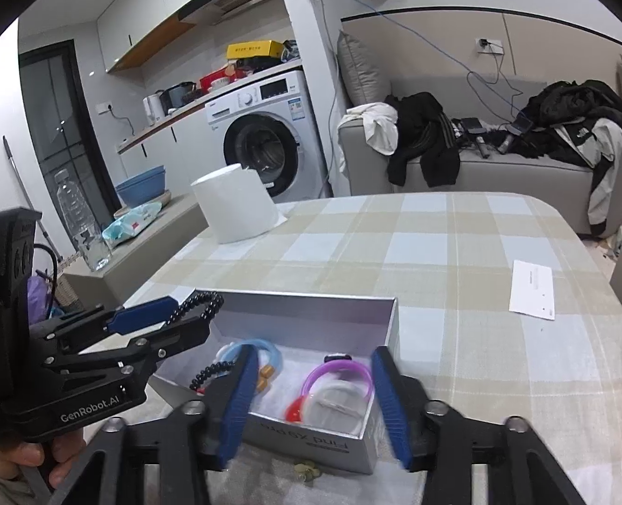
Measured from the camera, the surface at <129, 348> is 122 mm away.
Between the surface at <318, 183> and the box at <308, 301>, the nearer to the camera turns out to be the box at <308, 301>.
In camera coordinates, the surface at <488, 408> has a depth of 143 mm.
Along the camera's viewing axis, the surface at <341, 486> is 128 mm out.
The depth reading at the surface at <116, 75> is 1697 mm.
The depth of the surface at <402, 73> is 1370 mm.
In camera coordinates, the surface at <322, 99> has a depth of 1217 mm.
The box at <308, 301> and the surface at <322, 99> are 1273 mm apart.
